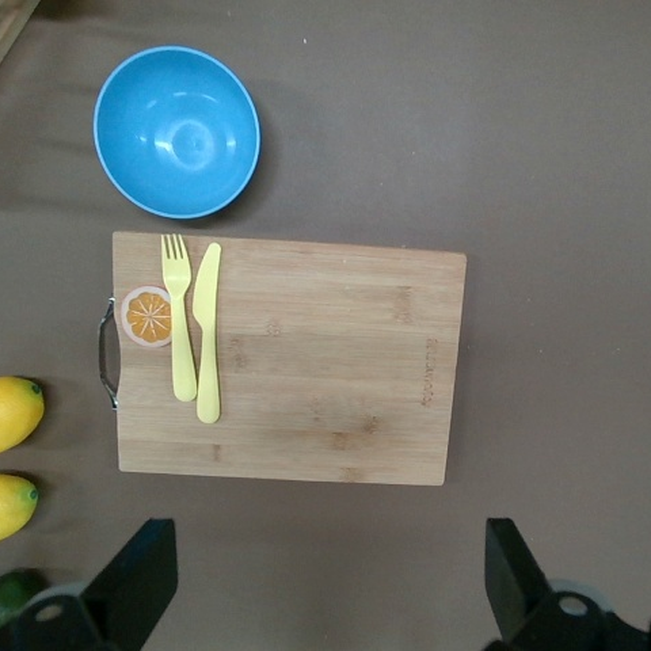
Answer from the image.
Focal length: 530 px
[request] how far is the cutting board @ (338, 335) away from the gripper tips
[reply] 34.6 centimetres
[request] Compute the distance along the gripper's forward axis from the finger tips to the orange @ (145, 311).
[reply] 33.0 centimetres
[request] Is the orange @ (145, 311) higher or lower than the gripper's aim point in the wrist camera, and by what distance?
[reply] up 5.2 centimetres
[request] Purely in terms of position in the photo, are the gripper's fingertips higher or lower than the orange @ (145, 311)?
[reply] lower
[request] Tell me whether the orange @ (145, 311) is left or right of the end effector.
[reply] left
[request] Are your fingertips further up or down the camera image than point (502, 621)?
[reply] up
